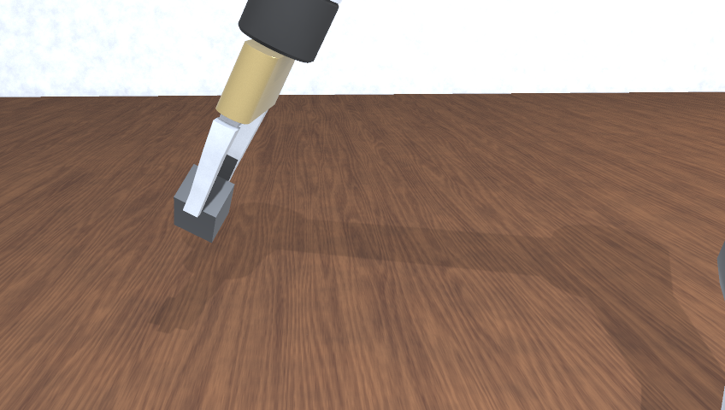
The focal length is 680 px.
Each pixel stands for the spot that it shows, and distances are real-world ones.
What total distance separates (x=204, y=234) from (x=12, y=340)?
28.7 centimetres

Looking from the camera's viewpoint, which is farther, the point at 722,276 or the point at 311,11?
the point at 311,11

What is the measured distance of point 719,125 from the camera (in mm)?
2366

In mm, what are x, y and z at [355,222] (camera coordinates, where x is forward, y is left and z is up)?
(1205, 13, -31)

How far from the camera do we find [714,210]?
4.219 ft

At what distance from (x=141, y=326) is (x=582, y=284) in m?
0.568

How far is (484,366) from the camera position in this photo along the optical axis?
2.296 feet

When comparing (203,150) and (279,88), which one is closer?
(203,150)

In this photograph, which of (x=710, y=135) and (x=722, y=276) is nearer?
(x=722, y=276)

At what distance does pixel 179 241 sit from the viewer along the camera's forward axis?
3.607 feet

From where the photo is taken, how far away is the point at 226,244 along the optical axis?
108.3 cm

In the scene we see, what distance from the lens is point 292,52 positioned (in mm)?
562

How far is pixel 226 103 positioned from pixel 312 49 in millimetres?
90

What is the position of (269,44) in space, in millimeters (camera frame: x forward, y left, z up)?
(556, 76, 131)

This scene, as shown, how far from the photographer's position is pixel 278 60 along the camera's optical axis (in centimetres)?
54.0

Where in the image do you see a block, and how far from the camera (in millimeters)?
(209, 210), 598 millimeters

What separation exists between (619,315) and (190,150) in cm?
134.2

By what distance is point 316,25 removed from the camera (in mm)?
561
